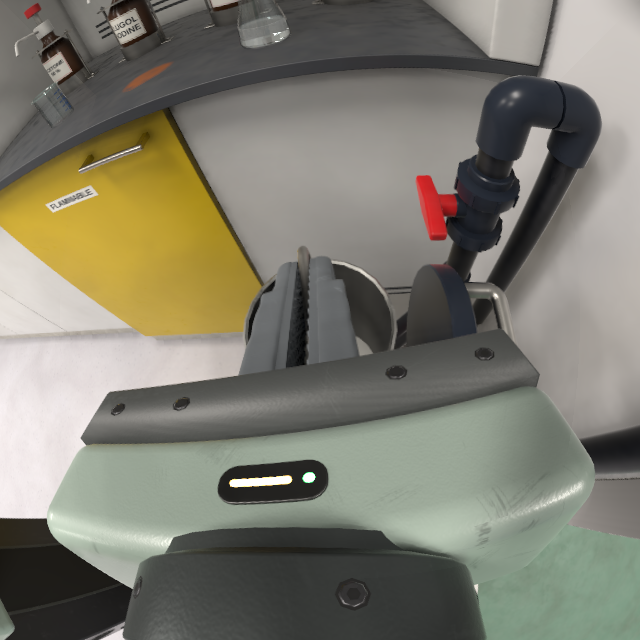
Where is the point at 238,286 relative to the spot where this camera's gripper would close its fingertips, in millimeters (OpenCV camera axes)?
(-201, -63, 640)

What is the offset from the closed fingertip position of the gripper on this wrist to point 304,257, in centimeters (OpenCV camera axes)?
(-0.2, -1.0, -1.1)

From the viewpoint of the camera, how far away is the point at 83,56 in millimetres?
607

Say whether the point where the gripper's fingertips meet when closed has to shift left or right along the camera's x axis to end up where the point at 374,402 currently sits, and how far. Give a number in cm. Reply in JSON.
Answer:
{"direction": "right", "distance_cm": 1.7}

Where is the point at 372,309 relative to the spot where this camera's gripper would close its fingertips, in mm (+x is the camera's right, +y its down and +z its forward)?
(43, 16, 44)

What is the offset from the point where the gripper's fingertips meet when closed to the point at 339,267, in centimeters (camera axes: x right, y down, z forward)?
(1.9, -1.1, 2.6)

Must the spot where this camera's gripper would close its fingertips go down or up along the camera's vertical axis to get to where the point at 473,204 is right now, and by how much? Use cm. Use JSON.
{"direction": "up", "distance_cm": 7.6}

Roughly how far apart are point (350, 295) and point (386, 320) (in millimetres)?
42

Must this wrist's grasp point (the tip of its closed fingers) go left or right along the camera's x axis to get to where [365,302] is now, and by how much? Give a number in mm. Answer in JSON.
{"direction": "right", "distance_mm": 38}

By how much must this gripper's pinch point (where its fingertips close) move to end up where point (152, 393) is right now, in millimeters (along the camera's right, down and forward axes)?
(-38, 42, -106)

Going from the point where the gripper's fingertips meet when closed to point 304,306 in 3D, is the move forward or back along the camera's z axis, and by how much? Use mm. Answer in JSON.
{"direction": "back", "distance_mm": 22}

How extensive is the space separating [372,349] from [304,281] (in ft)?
0.454

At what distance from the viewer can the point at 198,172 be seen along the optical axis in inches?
19.13

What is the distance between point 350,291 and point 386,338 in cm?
4.4

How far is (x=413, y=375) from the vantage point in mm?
67

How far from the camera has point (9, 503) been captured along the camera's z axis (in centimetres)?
99.5

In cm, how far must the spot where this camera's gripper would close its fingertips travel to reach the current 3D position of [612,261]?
29.4

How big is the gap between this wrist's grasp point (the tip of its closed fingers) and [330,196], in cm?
42.0

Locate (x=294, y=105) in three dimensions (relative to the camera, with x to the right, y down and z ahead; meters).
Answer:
(-0.035, -0.294, 0.387)

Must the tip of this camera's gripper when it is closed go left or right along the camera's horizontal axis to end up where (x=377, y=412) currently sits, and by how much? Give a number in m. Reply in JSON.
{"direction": "right", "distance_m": 0.017}
